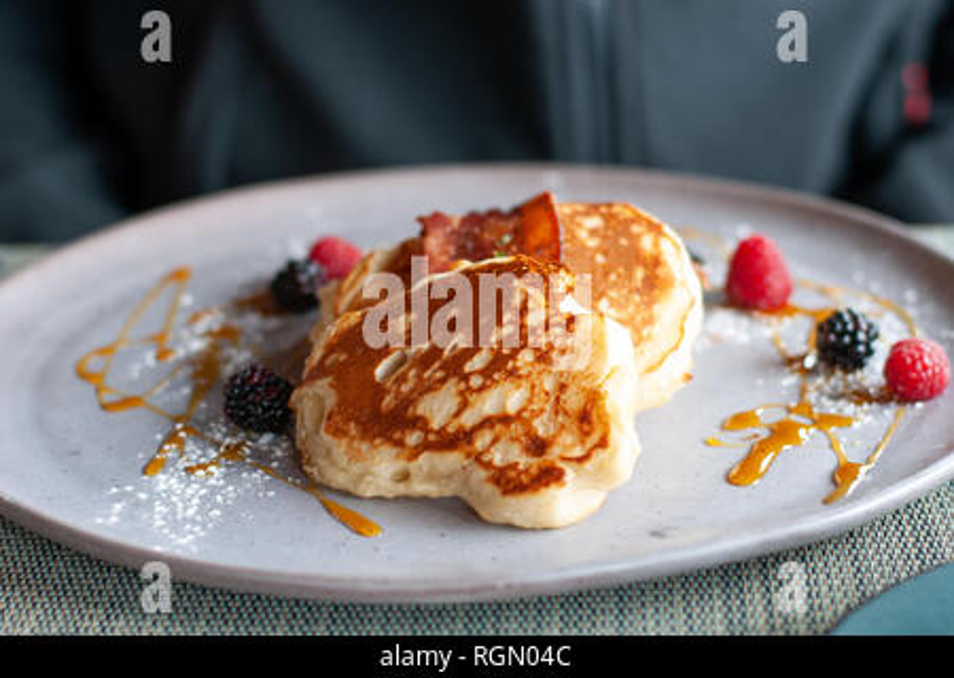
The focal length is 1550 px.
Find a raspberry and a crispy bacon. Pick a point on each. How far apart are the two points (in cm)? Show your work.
Raspberry: at (757, 276), depth ~ 49.4 cm
Crispy bacon: at (492, 234), depth ~ 46.6 cm
Gap in the image plane ~ 8.6 cm
Depth gap = 49.4 - 46.6 = 2.8 cm
Total distance = sqrt(gap in the image plane**2 + depth gap**2) = sqrt(8.6**2 + 2.8**2) = 9.0 cm
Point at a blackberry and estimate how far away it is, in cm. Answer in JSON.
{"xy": [257, 399], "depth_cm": 43.3}
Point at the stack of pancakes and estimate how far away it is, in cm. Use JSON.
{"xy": [501, 388], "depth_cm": 40.3}
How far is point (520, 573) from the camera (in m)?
0.375
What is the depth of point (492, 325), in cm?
41.1
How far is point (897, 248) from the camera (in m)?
0.525
